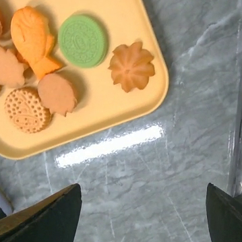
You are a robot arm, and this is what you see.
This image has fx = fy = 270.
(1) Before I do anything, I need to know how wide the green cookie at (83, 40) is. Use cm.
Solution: 4.5 centimetres
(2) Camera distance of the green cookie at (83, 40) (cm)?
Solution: 23.4 centimetres
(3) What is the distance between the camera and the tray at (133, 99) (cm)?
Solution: 26.0 centimetres
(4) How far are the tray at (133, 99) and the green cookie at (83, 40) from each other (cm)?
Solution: 6.9 centimetres
